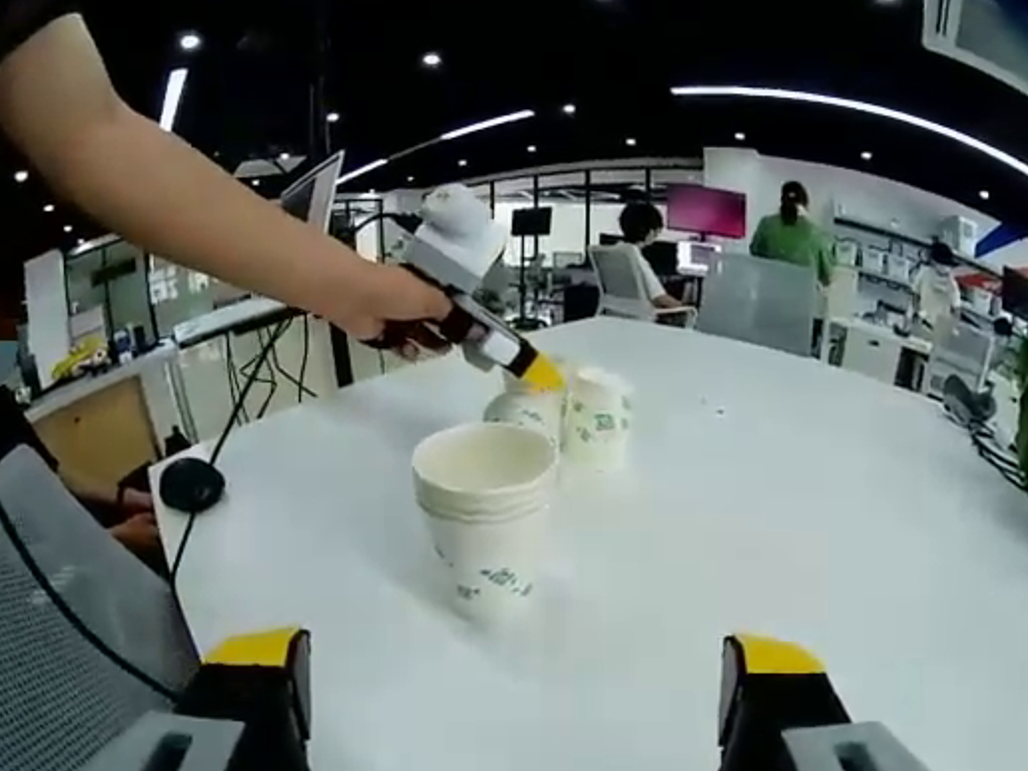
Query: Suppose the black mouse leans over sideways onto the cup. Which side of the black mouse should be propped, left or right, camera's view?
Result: right
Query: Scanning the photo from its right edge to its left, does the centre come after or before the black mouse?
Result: before
